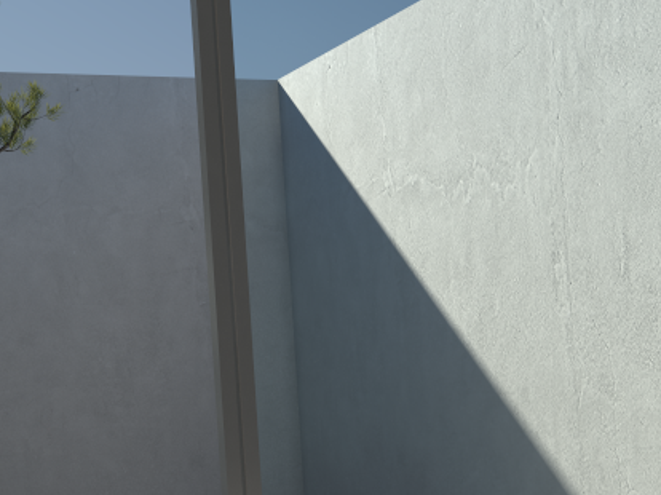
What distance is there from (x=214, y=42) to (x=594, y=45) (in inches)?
21.3

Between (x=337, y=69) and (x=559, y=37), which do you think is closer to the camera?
(x=337, y=69)

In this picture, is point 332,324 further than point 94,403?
No

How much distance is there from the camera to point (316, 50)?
1735 mm

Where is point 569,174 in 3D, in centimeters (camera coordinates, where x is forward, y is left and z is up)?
(187, -31, 9)

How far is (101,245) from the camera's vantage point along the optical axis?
300 inches

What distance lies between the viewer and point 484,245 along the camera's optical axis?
180cm

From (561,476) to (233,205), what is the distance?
562 mm

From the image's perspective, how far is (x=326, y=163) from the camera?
1.73 meters

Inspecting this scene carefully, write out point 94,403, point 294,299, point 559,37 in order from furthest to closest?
point 94,403 → point 559,37 → point 294,299

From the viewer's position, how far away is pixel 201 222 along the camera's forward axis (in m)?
7.88

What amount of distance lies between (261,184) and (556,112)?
1.42ft

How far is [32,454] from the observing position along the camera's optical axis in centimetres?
736

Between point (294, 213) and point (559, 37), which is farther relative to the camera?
point (559, 37)

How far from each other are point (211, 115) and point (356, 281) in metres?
0.27

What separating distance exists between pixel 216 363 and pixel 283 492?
17 centimetres

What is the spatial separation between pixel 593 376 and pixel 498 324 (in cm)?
16

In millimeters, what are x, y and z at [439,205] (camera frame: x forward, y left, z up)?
(1784, -137, 52)

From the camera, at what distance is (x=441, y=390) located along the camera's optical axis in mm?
1757

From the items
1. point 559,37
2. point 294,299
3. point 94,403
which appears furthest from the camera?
point 94,403

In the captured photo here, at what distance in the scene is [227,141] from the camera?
166cm

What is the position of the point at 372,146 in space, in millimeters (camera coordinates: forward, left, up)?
(1754, -52, 124)

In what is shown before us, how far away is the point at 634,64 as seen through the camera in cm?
193
